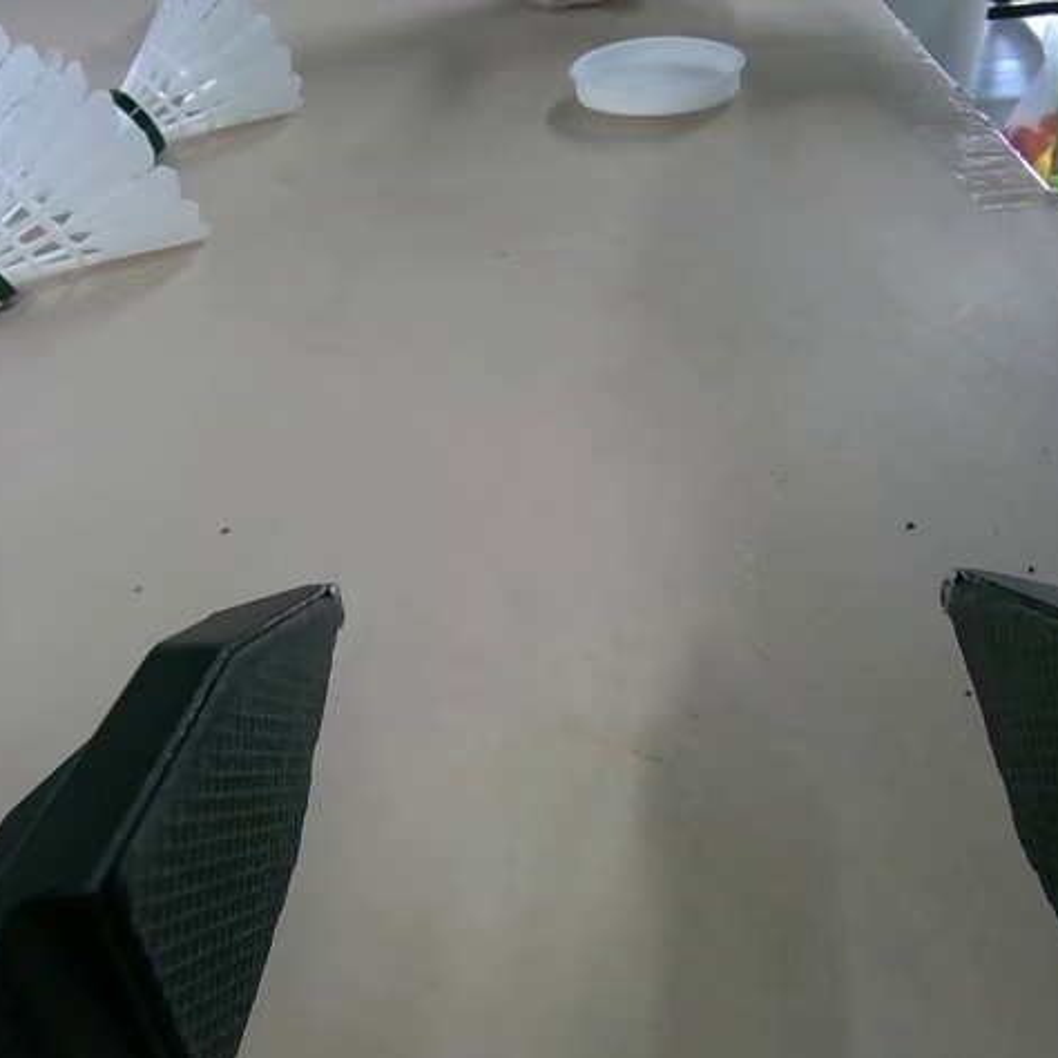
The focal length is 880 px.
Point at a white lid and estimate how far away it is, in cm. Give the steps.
Position in the image: (652, 77)
Endpoints: (572, 77), (739, 77)
Size in the image = 739 − 572 = 167 px
True size ≈ 6.5 cm
Depth = focal length × true size / size in the image = 880 × 6.5 / 167 = 34.3 cm
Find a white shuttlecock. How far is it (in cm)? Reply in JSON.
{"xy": [83, 199], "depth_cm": 25.7}
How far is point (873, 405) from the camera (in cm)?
18.8
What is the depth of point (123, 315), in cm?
25.1
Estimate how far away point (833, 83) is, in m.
0.334
